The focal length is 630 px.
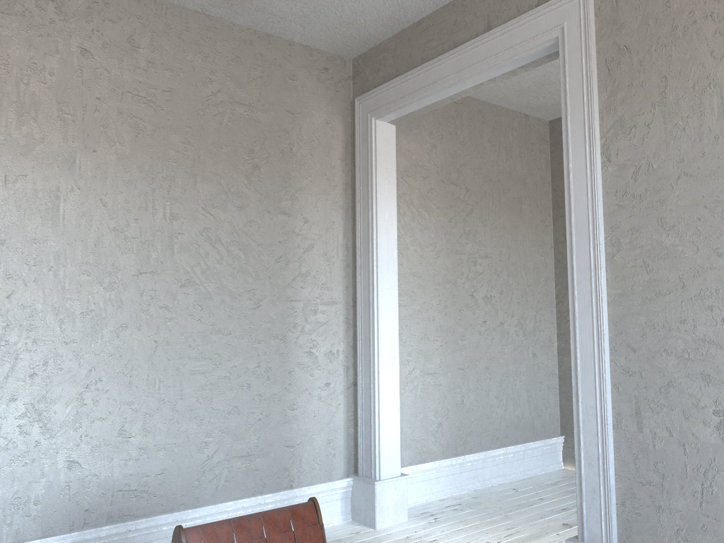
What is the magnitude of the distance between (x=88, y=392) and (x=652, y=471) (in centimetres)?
283

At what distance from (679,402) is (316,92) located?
3087 millimetres

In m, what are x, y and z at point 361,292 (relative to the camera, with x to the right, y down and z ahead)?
(-0.19, 0.15, 4.37)

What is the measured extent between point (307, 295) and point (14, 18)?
2.27 meters

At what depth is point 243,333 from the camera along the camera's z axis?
12.9ft

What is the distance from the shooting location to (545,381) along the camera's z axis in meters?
5.77

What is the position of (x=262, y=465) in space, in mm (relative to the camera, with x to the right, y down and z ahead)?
(-797, 1224, 3950)

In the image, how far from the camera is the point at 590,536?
289 cm

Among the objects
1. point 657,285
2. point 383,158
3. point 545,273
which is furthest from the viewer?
point 545,273

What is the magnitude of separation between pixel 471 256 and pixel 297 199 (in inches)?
67.6

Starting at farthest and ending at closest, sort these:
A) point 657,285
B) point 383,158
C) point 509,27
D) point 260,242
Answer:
point 383,158 > point 260,242 > point 509,27 > point 657,285

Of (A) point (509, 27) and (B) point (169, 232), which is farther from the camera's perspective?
(B) point (169, 232)

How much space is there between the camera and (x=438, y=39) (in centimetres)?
391

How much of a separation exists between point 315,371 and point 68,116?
2137mm

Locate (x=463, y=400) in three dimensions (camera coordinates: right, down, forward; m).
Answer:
(0.61, 1.05, 5.10)

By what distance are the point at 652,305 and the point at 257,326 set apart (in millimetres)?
2371

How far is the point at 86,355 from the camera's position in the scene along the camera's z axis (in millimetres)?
3361

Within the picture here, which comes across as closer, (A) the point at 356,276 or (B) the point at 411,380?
(A) the point at 356,276

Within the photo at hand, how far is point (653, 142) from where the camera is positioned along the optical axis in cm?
277

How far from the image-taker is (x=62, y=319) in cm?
330

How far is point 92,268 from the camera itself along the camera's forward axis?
341 centimetres

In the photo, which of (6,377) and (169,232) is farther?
(169,232)

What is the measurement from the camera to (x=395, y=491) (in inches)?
166
